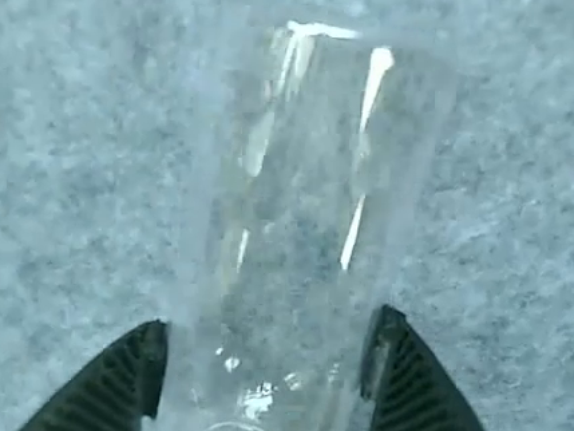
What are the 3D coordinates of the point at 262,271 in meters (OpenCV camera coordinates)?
(-0.005, 0.012, 0.135)

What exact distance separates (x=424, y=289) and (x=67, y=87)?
87 mm

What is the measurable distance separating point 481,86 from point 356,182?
0.031 metres

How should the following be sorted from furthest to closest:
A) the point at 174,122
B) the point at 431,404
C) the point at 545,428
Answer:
the point at 545,428 > the point at 174,122 > the point at 431,404

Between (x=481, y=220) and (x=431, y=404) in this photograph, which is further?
(x=481, y=220)

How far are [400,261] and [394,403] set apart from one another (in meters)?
0.040

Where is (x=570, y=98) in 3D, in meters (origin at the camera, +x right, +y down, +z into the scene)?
(0.056, -0.023, 0.121)

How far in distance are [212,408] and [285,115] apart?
6.9 cm

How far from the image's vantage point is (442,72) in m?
0.119

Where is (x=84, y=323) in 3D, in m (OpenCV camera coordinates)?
(-0.047, 0.025, 0.140)

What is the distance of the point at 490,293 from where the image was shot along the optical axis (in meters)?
0.137

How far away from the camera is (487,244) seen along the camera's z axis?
0.132m

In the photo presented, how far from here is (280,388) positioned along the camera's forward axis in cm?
13.7

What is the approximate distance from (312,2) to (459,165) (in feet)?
0.146

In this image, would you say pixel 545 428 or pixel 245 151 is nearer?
pixel 245 151

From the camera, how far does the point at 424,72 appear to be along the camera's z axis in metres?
0.119

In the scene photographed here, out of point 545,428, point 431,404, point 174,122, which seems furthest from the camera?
point 545,428

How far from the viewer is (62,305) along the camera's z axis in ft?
0.453

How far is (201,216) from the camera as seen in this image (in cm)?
13.0

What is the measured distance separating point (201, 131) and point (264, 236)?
0.087 ft

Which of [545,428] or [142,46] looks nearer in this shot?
[142,46]

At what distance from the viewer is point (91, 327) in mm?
140

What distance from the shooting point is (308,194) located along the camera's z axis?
12.8 centimetres
